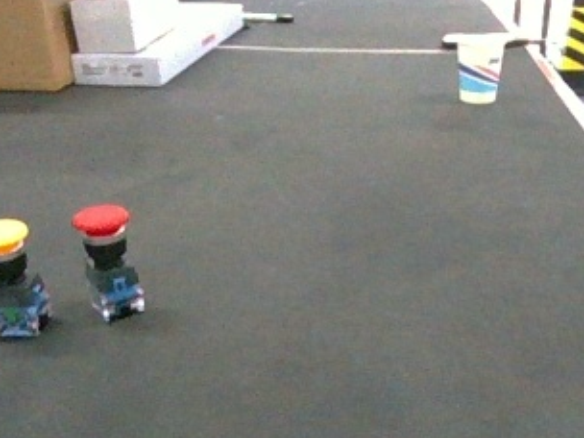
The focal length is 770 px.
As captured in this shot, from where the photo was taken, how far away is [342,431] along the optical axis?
0.448 metres

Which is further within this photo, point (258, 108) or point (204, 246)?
point (258, 108)

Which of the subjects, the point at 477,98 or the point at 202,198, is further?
the point at 477,98

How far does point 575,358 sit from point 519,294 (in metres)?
0.099

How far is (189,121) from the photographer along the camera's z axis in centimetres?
107.6

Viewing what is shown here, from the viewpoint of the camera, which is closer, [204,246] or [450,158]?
[204,246]

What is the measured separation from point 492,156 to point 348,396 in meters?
0.523

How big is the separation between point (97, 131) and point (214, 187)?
268 mm

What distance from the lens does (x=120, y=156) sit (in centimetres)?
95.3

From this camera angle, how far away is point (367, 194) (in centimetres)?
81.9

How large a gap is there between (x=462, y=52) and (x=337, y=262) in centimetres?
57.0

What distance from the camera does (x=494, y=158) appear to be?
3.007ft

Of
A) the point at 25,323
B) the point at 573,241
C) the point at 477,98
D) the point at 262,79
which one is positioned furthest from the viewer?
the point at 262,79

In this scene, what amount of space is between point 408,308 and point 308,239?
0.155m

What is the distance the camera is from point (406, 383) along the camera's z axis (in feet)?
1.616

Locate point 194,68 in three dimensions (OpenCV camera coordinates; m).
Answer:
(-0.158, -0.248, 1.375)

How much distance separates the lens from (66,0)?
1.260 meters

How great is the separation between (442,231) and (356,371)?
0.258 meters

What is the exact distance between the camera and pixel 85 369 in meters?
0.524

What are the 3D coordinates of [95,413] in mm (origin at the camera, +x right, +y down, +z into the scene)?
(-120, 120, 477)

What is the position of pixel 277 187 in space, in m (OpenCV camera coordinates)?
(-0.014, -0.032, 0.844)

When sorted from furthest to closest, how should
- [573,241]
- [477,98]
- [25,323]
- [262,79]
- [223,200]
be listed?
[262,79] → [477,98] → [223,200] → [573,241] → [25,323]

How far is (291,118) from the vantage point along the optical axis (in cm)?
108.7
